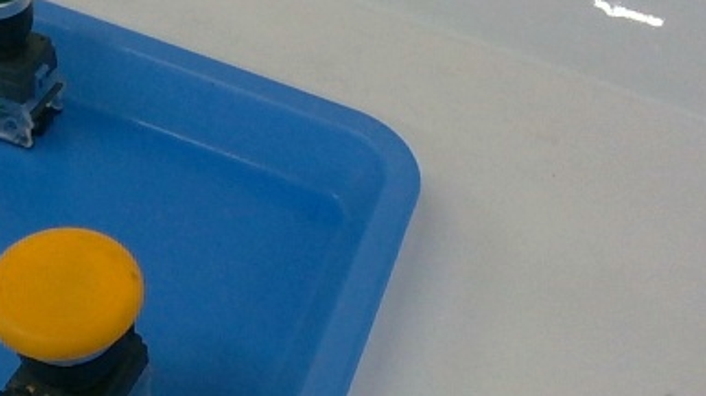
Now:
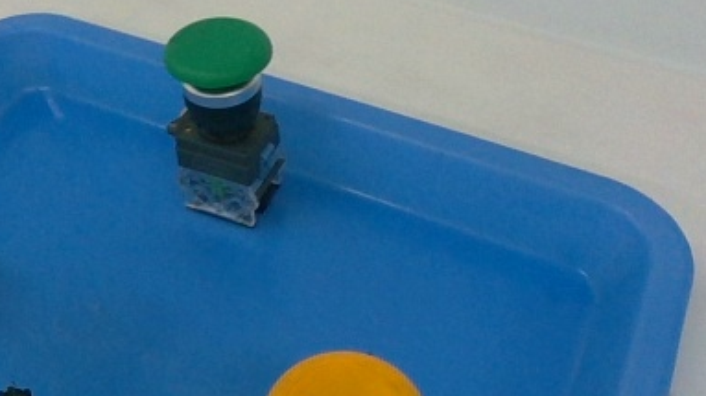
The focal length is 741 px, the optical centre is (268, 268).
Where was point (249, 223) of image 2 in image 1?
[26, 144]
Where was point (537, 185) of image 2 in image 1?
[295, 114]
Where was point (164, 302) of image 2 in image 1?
out of view
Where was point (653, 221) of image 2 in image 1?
[391, 148]
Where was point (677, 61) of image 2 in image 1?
[441, 24]
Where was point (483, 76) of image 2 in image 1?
[269, 24]
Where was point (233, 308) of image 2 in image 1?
[3, 223]
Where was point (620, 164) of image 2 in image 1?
[381, 108]
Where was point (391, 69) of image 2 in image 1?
[183, 12]
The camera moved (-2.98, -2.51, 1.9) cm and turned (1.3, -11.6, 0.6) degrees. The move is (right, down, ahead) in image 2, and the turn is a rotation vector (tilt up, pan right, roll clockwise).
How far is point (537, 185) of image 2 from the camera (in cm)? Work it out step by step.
In image 1: (295, 114)
Lens distortion: small
With the camera's turn undone = (295, 114) rotated by (-1.3, 11.6, -0.6) degrees = (446, 126)
Parallax in x = 446 - 537 = -91 px
Pixels from centre = 446 - 268 = 178 px
Depth = (focal length · move right - pixels from centre · move ahead) / parallax = (741 · (-2.98) - 178 · 1.9) / (-91) = (-2208.18 - 338.2) / (-91) = -2546.38 / (-91) = 28.0 cm
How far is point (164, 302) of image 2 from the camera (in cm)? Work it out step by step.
In image 1: out of view, so can't triangulate
Estimated depth ≈ 28.3 cm
